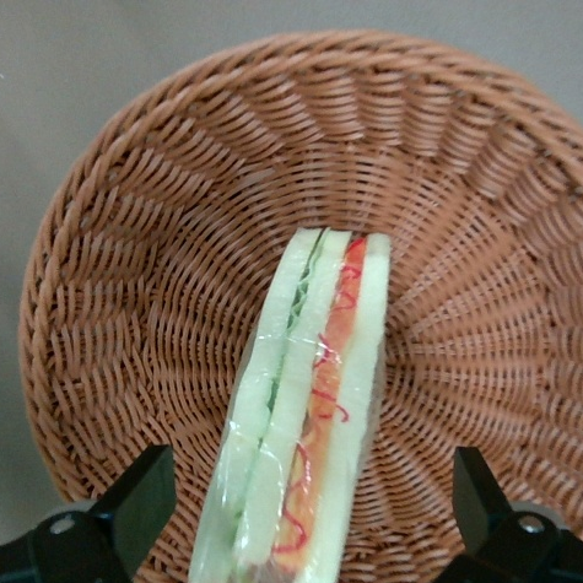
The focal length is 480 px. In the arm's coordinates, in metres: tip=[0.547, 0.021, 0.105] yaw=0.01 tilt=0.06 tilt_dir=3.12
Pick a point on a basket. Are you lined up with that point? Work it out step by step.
Basket: at (530, 330)
Where the gripper would land: (318, 450)
Gap right in the picture ≈ 0.098 m
Gap up in the picture ≈ 0.022 m
Picture right, in the arm's axes = (cos(yaw), sin(yaw)) = (cos(0.01), sin(0.01)) = (1.000, 0.010)
Picture up, in the arm's axes = (-sin(yaw), cos(yaw)) = (-0.010, 1.000)
Move = gap right × picture right + gap up × picture up = 0.098 × (1.000, 0.010) + 0.022 × (-0.010, 1.000) = (0.098, 0.023) m
Goal = tip + move = (0.547, 0.021) + (0.098, 0.023) = (0.645, 0.044) m
Length of the move = √(0.098² + 0.023²) = 0.101 m
Lined up (within 0.02 m)? 0.101 ≥ 0.02, so no
